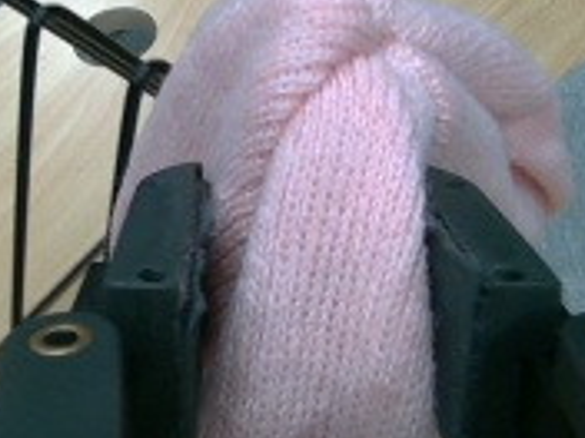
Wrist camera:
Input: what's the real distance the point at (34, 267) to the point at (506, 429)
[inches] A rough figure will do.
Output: I get 11 in.
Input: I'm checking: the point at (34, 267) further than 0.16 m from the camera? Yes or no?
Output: yes
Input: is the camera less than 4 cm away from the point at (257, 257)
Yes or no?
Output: no
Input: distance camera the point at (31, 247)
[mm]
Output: 329 mm from the camera.
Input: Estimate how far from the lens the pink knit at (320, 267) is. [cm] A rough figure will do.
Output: About 9 cm from the camera.
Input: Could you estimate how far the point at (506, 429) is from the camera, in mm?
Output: That's 83 mm.
